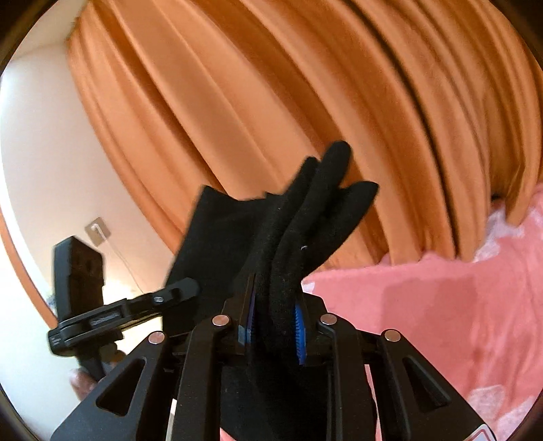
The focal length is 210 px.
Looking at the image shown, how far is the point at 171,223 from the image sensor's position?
0.800 meters

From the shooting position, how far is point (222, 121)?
1.571ft

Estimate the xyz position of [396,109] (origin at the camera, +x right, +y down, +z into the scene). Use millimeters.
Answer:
(246, -232, 304)

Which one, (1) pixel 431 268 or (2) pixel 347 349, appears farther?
(1) pixel 431 268

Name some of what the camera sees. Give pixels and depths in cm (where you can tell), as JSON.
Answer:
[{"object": "cream wall", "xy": [41, 153]}, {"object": "socket", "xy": [98, 231], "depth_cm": 82.6}]

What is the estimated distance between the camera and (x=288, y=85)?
1.272 ft

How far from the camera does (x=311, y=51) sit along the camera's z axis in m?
0.290

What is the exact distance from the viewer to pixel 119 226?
85.8cm

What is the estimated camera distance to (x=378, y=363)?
6.4cm

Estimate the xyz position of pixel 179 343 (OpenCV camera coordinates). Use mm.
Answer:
(-37, 46, 69)

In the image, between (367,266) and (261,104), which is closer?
(261,104)

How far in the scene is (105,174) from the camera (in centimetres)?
77.8

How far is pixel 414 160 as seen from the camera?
1.122 feet

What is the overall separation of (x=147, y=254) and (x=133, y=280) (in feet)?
0.627

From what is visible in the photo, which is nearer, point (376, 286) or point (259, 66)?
point (259, 66)

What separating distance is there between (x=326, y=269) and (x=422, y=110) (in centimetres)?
51.5

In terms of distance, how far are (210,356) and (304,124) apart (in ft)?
1.498

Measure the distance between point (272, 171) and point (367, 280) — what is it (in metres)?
0.380
